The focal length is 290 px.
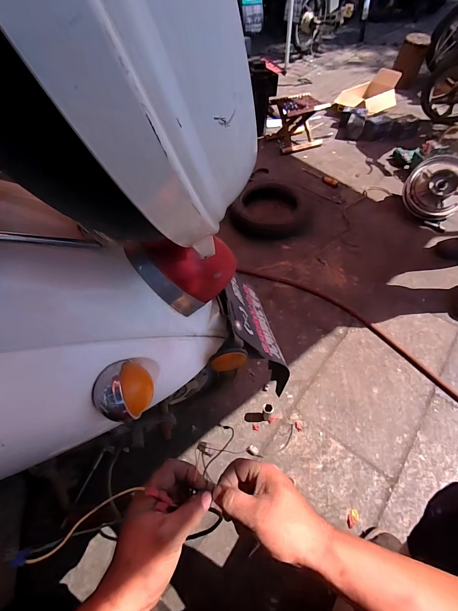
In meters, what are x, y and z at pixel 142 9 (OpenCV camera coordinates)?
(-0.028, -0.095, 0.092)

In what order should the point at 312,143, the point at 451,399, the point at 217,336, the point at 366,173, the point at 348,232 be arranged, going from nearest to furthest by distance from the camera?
1. the point at 217,336
2. the point at 451,399
3. the point at 348,232
4. the point at 366,173
5. the point at 312,143

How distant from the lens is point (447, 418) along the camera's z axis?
837 mm

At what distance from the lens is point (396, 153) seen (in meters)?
1.729

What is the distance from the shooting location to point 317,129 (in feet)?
7.000

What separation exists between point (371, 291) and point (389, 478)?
647 mm

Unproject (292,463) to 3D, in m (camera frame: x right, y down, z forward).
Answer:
(0.170, 0.423, 0.774)

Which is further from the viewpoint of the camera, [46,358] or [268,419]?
[268,419]

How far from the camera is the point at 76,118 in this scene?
9.9 centimetres

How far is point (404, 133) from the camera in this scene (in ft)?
6.276

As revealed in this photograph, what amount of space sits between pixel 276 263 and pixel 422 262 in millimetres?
612

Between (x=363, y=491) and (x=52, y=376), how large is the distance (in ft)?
2.555

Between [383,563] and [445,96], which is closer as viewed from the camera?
[383,563]

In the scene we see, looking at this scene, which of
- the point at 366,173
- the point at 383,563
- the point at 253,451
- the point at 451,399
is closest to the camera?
the point at 383,563

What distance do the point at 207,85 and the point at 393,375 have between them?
100.1cm

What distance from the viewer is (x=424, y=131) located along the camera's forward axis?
1.915 meters

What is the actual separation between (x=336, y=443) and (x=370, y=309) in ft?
1.683

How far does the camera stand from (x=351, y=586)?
277 millimetres

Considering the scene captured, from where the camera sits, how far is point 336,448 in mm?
796

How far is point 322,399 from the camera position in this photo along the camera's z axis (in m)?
0.876

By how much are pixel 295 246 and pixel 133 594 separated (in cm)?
118.7

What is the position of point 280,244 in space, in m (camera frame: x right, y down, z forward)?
(0.231, -0.271, 1.284)
